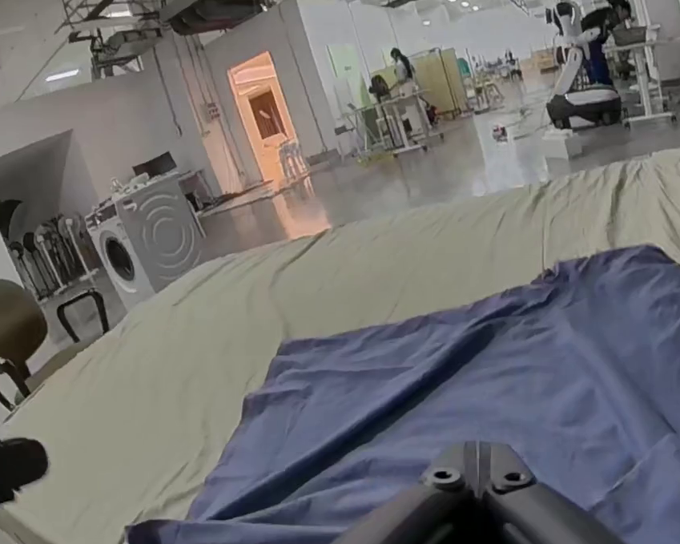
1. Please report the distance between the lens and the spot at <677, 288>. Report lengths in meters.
0.433
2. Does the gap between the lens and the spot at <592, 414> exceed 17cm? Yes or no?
Yes
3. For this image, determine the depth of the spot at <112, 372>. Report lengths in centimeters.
103.8
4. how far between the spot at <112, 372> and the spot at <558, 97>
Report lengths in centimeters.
405.8
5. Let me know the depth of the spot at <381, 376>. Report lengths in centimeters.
58.9
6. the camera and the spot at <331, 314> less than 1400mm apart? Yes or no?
Yes
